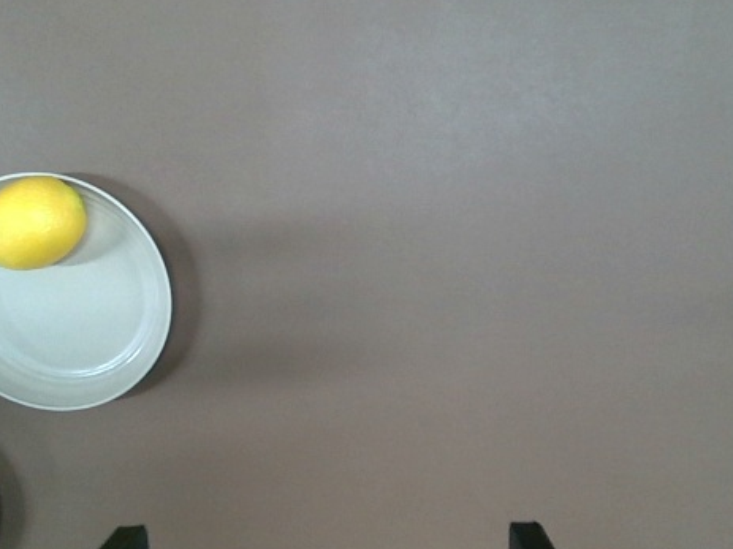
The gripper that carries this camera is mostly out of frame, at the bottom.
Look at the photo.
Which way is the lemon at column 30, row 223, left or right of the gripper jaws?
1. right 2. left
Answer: 2. left
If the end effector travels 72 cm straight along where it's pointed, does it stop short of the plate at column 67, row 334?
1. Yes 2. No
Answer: 2. No
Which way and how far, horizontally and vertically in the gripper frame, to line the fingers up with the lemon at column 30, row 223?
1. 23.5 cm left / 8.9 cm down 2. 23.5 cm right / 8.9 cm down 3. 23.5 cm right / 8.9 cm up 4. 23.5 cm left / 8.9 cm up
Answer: 4. 23.5 cm left / 8.9 cm up
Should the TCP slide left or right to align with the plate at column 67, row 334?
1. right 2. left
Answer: 2. left
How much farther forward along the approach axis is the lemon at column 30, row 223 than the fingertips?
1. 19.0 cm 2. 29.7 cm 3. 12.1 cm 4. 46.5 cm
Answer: 2. 29.7 cm
